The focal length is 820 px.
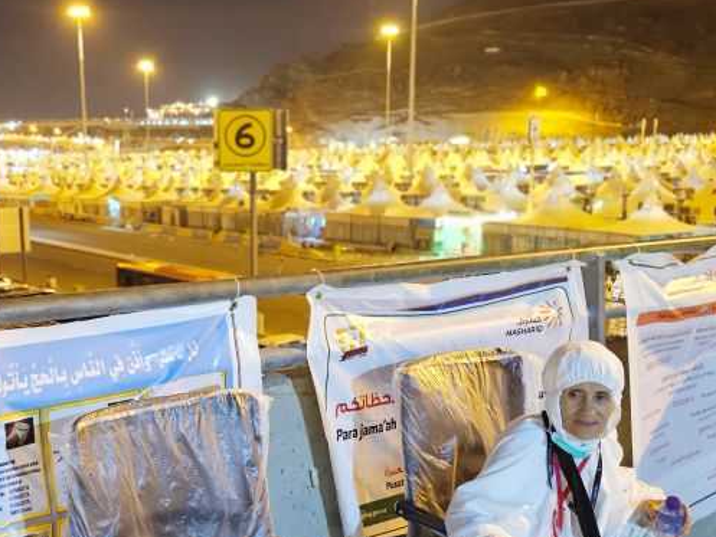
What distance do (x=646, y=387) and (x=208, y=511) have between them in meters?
2.95

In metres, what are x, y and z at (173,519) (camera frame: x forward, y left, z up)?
(2.52, 0.58, -0.79)

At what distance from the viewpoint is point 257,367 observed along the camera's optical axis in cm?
324

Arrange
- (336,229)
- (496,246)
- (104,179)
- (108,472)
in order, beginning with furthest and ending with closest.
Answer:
1. (104,179)
2. (336,229)
3. (496,246)
4. (108,472)

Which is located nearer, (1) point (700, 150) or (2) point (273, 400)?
(2) point (273, 400)

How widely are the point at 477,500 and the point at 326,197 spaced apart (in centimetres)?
3575

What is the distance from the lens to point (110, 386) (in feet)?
9.35

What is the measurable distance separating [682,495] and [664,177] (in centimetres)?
4605

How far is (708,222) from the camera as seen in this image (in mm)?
30200

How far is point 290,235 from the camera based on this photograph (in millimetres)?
33393

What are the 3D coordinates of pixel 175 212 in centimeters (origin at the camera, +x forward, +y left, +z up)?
(4128, 931, 287)

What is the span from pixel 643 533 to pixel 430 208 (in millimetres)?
29813

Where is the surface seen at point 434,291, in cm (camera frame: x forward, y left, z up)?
(387, -35, -11)

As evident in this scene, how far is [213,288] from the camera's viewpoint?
318cm

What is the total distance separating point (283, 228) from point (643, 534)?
31.8 metres

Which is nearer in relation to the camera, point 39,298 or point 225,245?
point 39,298

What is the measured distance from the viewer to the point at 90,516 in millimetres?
2344

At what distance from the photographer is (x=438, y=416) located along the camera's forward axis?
335cm

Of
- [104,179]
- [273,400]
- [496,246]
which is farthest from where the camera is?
[104,179]

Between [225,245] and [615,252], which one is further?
[225,245]

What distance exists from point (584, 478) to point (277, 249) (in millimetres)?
29162

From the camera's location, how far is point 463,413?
3445 millimetres

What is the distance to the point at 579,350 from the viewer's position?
3035mm
